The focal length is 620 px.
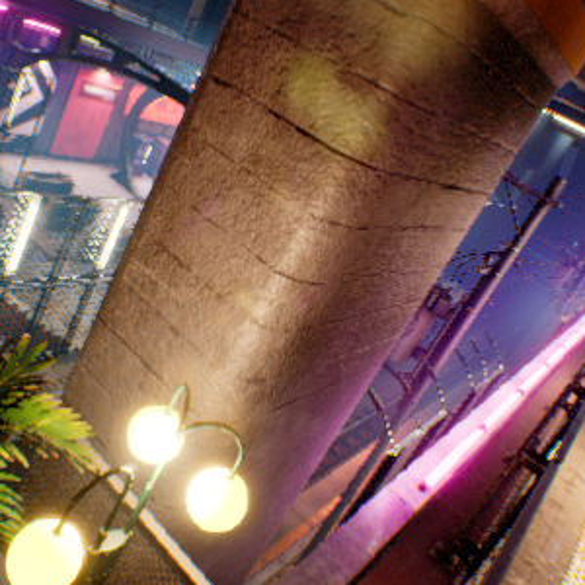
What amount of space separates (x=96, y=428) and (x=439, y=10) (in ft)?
12.1

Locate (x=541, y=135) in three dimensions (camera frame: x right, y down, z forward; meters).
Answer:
(17.88, -11.49, 45.49)

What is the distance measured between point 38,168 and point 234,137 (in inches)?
1022

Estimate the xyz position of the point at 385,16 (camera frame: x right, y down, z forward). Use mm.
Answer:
(488, -1482, 3287)

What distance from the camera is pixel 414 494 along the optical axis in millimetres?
7302

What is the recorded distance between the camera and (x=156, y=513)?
178 inches

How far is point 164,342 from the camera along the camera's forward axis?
169 inches

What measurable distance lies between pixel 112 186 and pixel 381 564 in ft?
89.6

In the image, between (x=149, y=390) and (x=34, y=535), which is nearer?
(x=34, y=535)

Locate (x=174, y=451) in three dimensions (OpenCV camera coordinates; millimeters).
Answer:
(-585, 770, 3076)

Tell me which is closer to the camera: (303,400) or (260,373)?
(260,373)

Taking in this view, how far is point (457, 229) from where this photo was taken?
5.60 m

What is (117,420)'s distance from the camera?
181 inches

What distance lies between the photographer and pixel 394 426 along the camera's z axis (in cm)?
1265

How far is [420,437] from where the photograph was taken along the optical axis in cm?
1081

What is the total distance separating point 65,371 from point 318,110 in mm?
14450

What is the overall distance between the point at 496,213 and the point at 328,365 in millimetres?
47235

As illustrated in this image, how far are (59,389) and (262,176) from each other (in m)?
13.5

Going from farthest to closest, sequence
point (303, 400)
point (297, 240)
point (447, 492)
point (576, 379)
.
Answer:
point (576, 379), point (447, 492), point (303, 400), point (297, 240)

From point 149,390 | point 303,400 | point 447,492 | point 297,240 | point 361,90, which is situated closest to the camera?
point 361,90

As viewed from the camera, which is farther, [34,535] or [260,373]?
[260,373]

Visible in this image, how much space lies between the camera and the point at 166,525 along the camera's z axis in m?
4.60

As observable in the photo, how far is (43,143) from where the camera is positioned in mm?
27803
